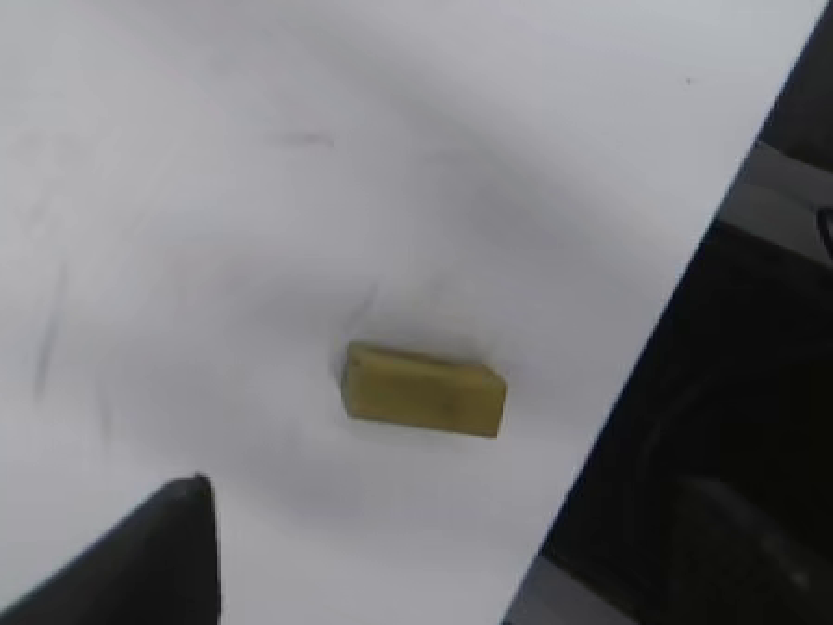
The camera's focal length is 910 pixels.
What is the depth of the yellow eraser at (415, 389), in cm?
19.3
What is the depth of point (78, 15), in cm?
18.0
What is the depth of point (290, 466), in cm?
20.1
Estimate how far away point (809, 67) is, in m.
0.917
